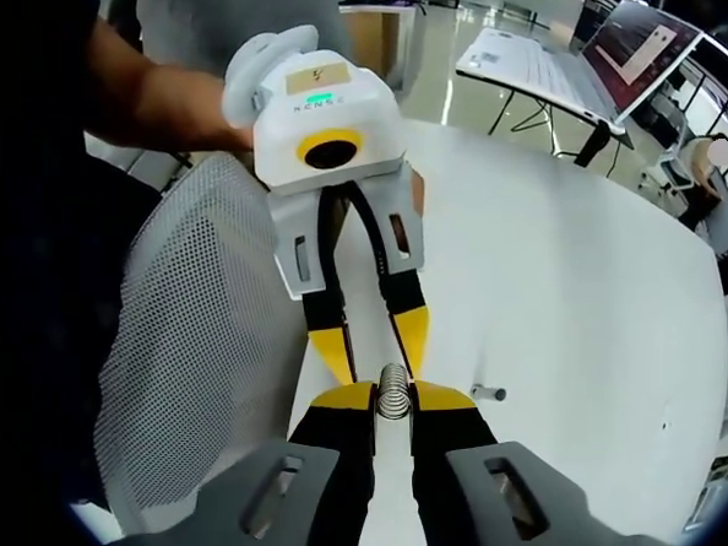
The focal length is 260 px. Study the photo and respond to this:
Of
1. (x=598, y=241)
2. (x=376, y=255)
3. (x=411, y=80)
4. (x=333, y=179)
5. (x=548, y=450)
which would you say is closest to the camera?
(x=333, y=179)

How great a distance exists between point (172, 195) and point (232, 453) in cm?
24.0

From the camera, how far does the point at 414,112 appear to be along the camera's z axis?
1.617m

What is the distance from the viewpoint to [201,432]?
17.0 cm

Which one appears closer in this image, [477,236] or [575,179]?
[477,236]

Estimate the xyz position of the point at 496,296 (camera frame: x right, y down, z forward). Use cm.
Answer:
(14.8, 2.7, 26.2)

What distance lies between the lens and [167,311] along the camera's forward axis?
152 mm

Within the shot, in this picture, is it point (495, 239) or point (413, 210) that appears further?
point (495, 239)

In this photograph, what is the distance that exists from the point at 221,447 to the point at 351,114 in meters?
0.284

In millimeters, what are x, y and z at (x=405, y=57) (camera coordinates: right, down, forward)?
(321, -1939, 1713)

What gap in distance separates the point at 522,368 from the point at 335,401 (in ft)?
0.765

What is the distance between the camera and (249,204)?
0.652 feet

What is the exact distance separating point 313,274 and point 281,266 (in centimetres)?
2.0

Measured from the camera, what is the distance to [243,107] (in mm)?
85

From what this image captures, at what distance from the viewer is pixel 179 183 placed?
141 millimetres

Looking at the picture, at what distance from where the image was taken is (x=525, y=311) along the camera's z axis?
251 millimetres

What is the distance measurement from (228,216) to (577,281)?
401 mm

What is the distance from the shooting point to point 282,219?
0.144 m

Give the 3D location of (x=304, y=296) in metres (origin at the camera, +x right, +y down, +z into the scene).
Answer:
(-0.035, 0.014, 0.149)

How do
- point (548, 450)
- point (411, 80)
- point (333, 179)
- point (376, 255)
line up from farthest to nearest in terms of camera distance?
point (411, 80)
point (548, 450)
point (376, 255)
point (333, 179)

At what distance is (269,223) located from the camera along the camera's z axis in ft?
0.736

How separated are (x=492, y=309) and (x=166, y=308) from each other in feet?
1.006

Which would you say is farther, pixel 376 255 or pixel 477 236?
pixel 477 236
